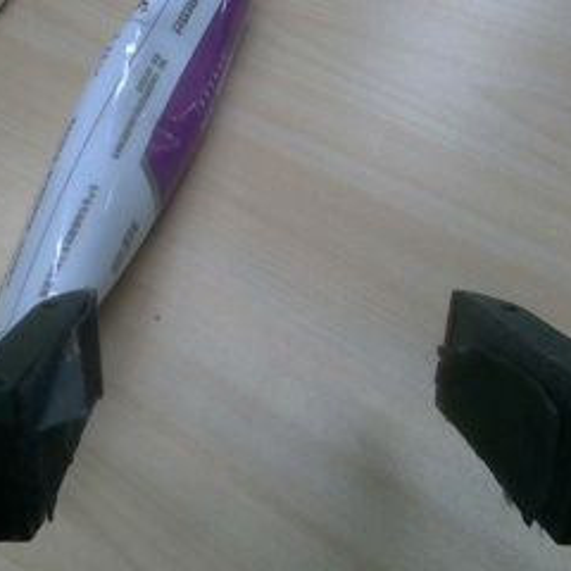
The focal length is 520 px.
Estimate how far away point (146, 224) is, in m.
0.139
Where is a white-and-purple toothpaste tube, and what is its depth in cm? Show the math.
Pixel: (141, 117)
Endpoints: (55, 154), (163, 204)
Size in the image = √((163 - 55)² + (204 - 154)²) = 119 px
Physical size ≈ 3.1 cm
Depth = focal length × physical size / size in the image = 520 × 3.1 / 119 = 13.5 cm
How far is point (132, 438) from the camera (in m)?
0.130
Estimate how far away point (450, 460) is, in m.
0.124
